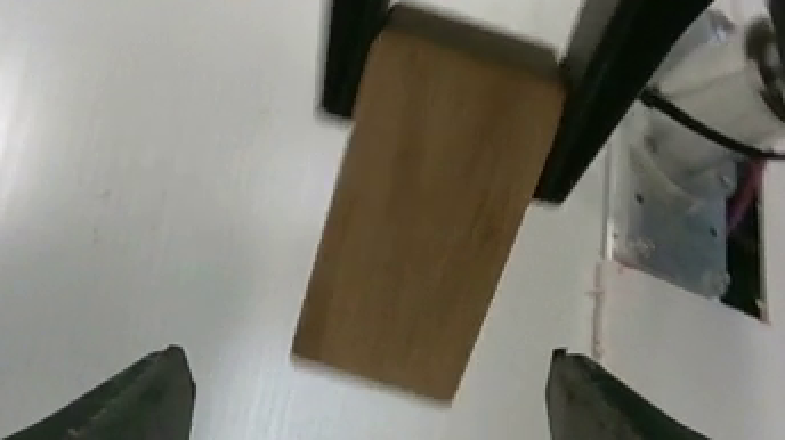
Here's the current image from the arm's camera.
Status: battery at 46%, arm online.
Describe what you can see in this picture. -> A brown, wood-like rectangular block is between black gripper fingers above a white surface, with part of some white and metal equipment and a black cable at the upper right.
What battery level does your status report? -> My battery is at 46%.
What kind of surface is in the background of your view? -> A smooth white surface
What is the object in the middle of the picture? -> A brown rectangular block
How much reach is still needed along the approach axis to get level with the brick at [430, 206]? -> The brick at [430, 206]: 1.5cm.
